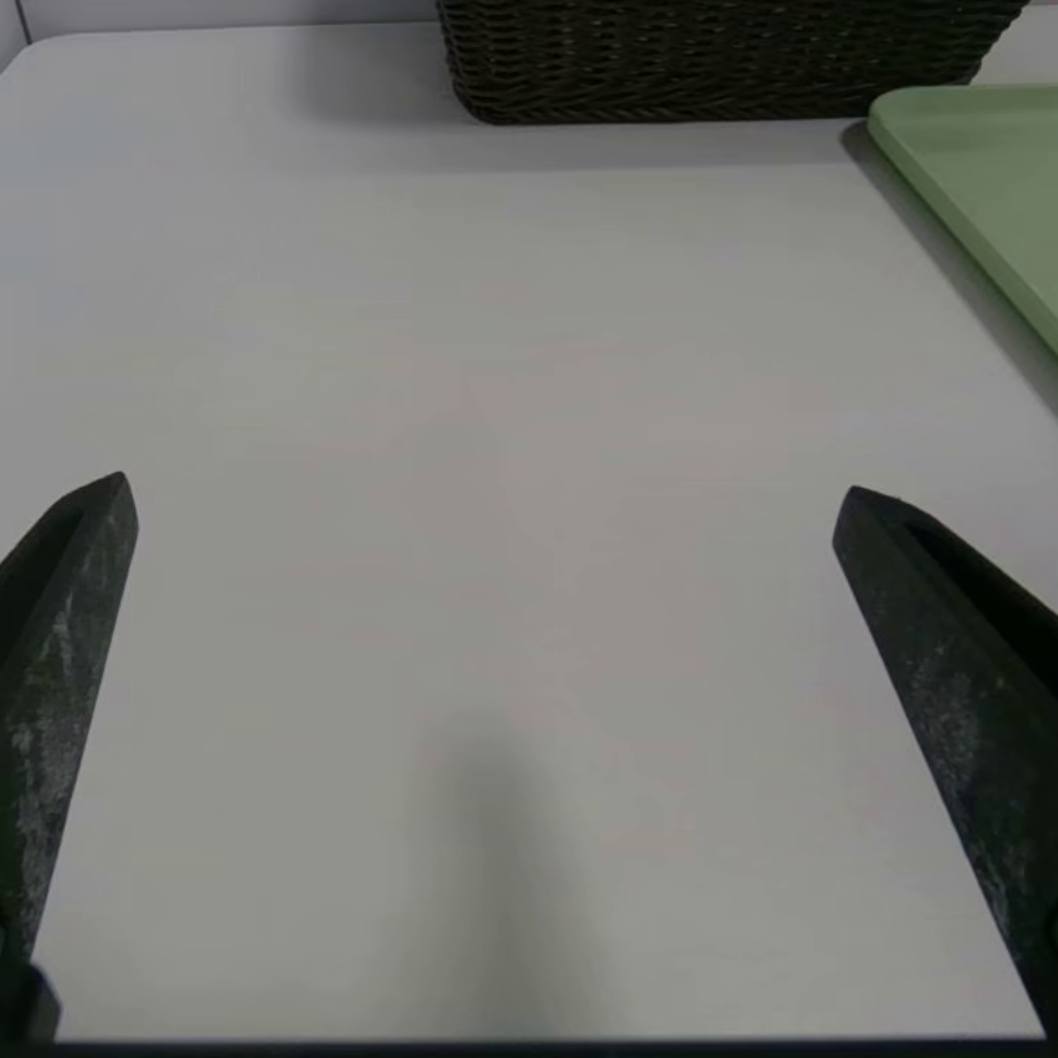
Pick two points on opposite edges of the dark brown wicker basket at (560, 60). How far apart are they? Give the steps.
True span ~ 23.4 cm
Edges: (450, 61), (979, 61)
Span in the image = 979 - 450 = 529 px
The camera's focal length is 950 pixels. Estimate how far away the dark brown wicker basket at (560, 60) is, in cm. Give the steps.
Depth = focal length * true span / span in the image = 950 * 23.4 / 529 = 42.0 cm
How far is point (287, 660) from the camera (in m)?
0.224
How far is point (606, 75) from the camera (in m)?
0.419
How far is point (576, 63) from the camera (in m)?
0.414
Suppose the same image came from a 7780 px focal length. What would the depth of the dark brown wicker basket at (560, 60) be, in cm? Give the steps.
Depth = focal length * true span / span in the image = 7780 * 23.4 / 529 = 344.1 cm
